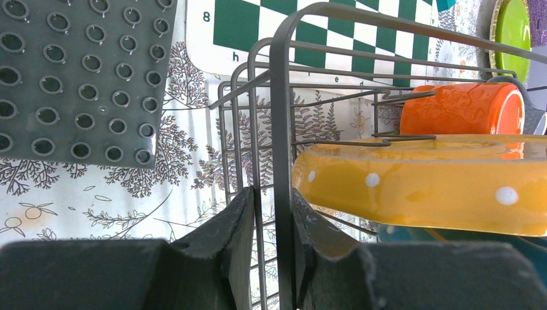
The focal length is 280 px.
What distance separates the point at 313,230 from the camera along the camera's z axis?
87 mm

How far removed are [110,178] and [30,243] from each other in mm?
154

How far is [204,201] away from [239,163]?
5.5 centimetres

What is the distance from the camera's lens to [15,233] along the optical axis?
14.8cm

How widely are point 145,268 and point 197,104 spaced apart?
0.177m

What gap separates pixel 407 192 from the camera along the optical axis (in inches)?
4.55

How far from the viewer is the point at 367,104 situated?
30.4cm

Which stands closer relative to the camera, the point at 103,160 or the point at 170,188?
the point at 103,160

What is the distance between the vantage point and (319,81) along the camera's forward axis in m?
0.259

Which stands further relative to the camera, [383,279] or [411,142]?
[411,142]

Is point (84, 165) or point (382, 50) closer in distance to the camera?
point (84, 165)

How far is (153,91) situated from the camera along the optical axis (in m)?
0.170

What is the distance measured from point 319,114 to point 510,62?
429mm

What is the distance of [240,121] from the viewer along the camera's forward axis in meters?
0.215

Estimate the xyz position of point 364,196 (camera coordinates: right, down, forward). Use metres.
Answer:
(0.040, 0.017, 0.124)

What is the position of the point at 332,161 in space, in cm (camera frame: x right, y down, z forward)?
(2.8, 0.2, 13.6)

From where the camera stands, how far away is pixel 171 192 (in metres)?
0.193
